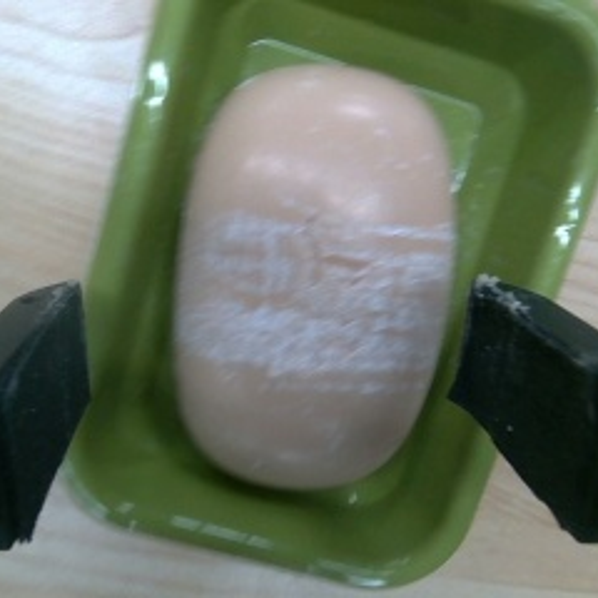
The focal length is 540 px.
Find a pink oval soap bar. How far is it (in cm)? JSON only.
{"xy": [315, 267], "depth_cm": 10.2}
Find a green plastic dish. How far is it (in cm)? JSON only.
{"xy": [589, 150], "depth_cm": 10.9}
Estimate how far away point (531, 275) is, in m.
0.115
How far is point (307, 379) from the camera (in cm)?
10.7
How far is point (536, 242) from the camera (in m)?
0.115
